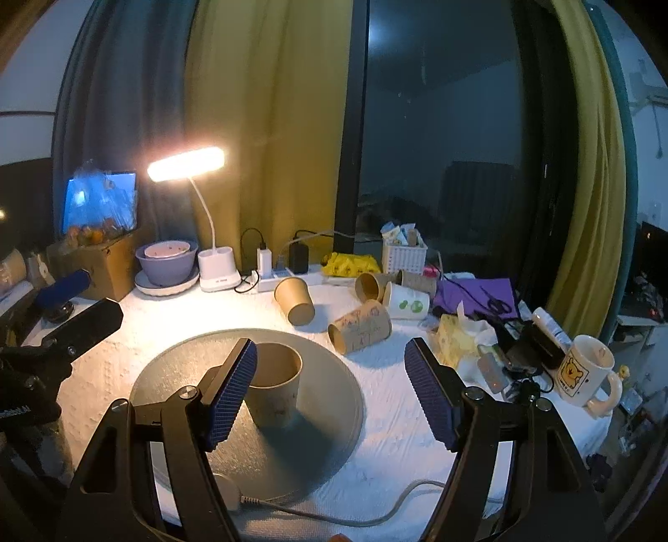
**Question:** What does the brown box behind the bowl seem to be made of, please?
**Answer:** It seems to be made of cardboard.

**Question:** What distance separates pixel (x=190, y=177) from the camera? Answer in a sentence.
**Answer:** Pixel (x=190, y=177) sits 43.4 cm from the camera.

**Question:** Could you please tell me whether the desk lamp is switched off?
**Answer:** No, it is on.

**Question:** Report the depth value at the lit desk lamp at (x=215, y=267). Answer in a sentence.
**Answer:** Relative to the camera, the lit desk lamp at (x=215, y=267) sits at a depth of 58.9 cm.

**Question:** For the plate at (x=330, y=387) and the white basket at (x=403, y=254), whose distance to the camera is larger? Answer in a sentence.
**Answer:** For the plate at (x=330, y=387) versus the white basket at (x=403, y=254), the deeper object is the white basket.

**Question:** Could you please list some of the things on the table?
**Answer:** There are several cups, a mug, a desk lamp, a bowl, a small white basket, a round silvery tray and some cables.

